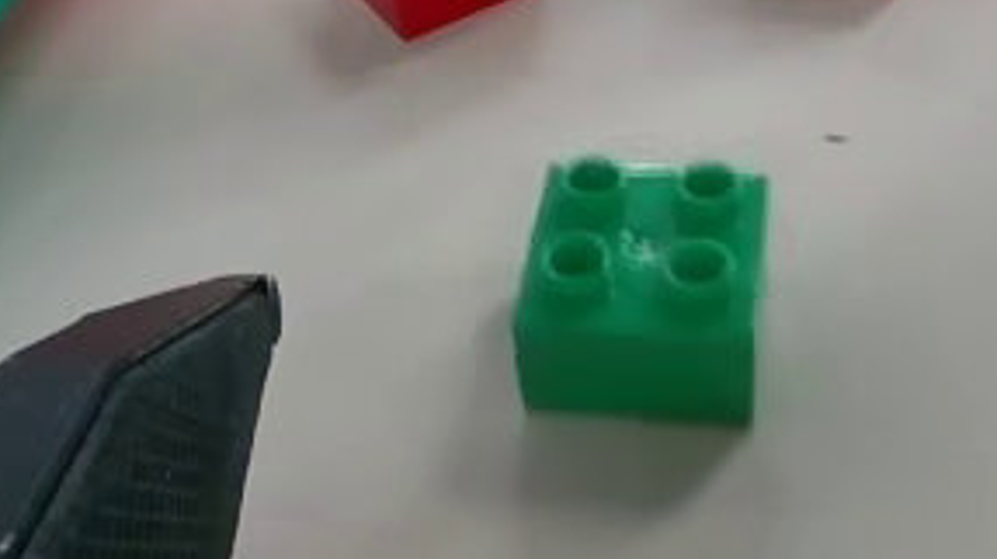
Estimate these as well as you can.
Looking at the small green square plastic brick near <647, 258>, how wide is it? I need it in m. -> Around 0.032 metres across.
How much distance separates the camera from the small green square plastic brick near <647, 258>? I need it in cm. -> I'd say 18.9 centimetres.
